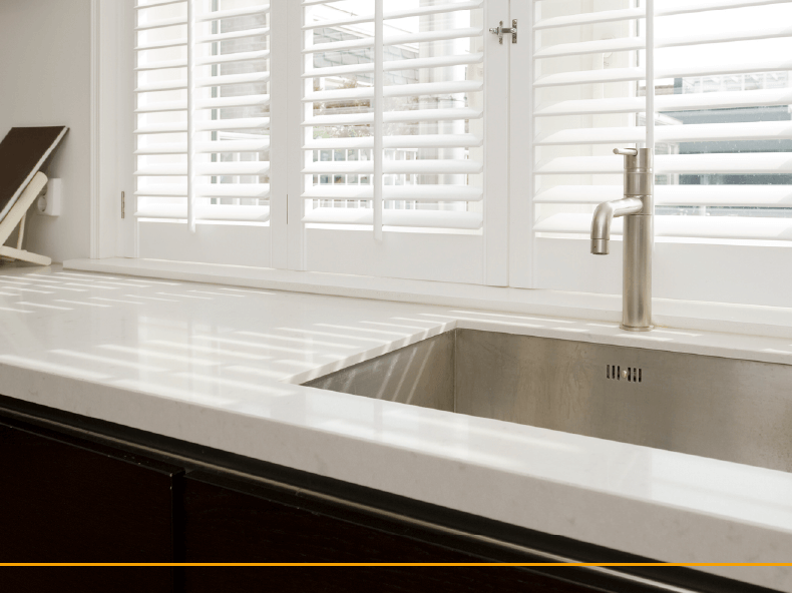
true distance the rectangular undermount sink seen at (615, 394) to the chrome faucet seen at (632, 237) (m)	0.174
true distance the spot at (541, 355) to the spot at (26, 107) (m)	1.147
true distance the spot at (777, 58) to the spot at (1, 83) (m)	1.397
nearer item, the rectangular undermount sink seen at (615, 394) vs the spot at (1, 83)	rectangular undermount sink seen at (615, 394)
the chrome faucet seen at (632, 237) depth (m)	0.967
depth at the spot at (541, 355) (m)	0.991
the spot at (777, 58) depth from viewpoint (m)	0.995
